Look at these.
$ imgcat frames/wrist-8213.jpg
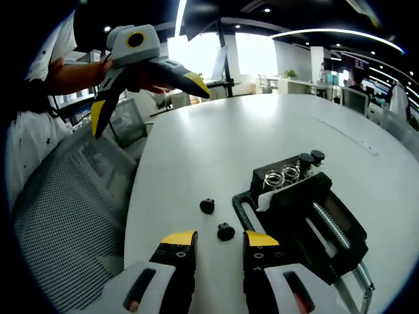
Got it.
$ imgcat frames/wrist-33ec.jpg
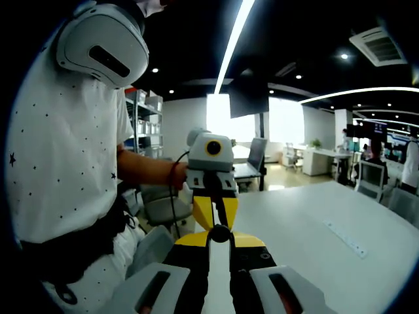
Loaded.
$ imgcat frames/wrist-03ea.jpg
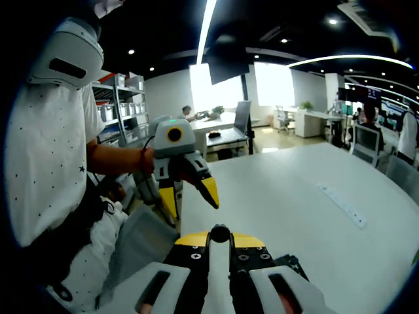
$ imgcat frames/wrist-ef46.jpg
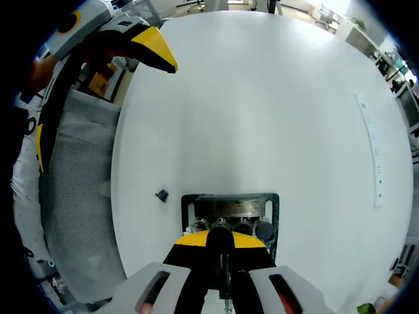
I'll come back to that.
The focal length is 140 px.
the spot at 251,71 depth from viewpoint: 21.5 cm
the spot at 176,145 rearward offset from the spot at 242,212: 6.5 cm
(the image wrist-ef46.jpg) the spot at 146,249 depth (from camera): 19.2 cm
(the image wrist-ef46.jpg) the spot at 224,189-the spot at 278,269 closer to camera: The spot at 278,269
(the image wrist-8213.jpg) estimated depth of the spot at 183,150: 30.6 cm
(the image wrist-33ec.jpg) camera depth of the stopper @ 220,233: 11.8 cm
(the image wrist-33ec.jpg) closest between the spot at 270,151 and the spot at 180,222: The spot at 180,222
